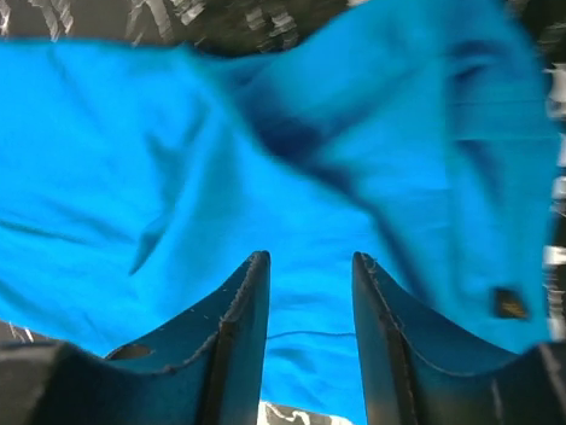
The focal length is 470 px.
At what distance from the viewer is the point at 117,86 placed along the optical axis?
0.859 ft

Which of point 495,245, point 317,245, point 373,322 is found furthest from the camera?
point 317,245

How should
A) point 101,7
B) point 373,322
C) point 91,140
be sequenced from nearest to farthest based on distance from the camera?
point 373,322, point 101,7, point 91,140

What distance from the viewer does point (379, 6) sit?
0.585ft

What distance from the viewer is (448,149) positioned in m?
0.190

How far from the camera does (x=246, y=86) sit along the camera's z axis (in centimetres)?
21.3

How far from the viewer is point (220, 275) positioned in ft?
0.818

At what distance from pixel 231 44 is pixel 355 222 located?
10.8cm

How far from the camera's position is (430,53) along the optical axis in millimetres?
170

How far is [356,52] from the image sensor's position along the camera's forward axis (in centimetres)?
18.2

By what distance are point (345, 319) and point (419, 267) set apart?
5.1 cm

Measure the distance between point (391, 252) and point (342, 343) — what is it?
6.7 cm

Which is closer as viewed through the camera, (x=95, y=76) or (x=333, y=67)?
(x=333, y=67)

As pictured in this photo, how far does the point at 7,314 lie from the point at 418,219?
1.165 ft

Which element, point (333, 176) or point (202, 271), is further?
point (202, 271)

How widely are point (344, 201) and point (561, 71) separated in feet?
0.336

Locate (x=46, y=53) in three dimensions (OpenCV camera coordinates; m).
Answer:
(-0.137, -0.092, 0.279)

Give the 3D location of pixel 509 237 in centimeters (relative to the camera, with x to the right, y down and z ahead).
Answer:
(10.1, 1.1, 20.4)

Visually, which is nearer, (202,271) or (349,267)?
(349,267)

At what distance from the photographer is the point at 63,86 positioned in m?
0.282

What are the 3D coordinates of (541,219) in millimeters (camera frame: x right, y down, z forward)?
(113, 3, 200)

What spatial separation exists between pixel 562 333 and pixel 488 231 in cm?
6.5

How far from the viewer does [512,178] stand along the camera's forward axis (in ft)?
0.643
